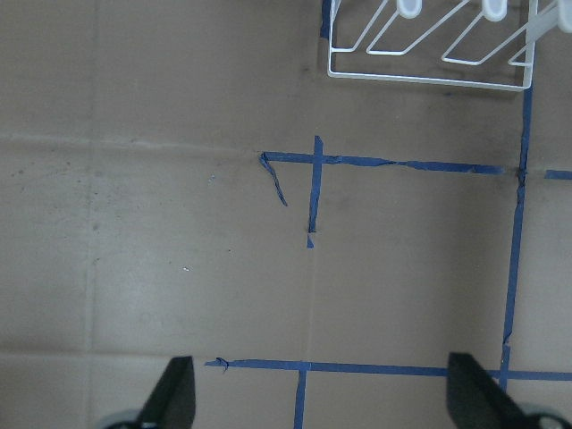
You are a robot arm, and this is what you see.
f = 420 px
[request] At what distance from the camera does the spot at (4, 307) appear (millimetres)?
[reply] 468 millimetres
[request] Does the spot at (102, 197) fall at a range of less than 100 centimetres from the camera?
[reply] yep
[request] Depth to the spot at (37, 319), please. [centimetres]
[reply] 47.0 centimetres
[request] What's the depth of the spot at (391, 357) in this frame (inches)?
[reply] 19.1 inches
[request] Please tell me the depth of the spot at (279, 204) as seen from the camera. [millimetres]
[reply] 472 millimetres
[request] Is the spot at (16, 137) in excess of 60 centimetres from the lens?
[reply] nope
